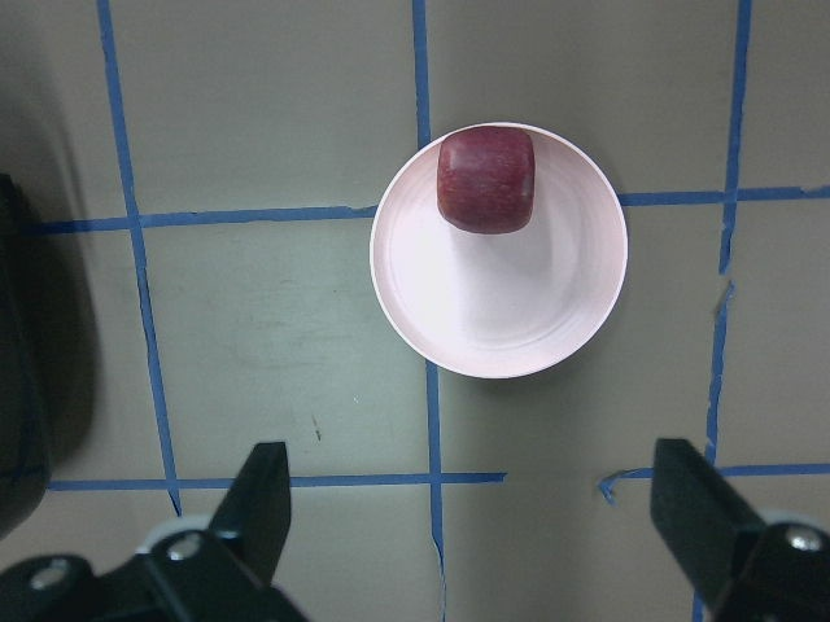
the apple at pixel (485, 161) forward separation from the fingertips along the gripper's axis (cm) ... 26.1
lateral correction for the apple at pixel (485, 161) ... right
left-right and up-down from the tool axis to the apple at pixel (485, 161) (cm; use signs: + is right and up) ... (2.2, 8.4)
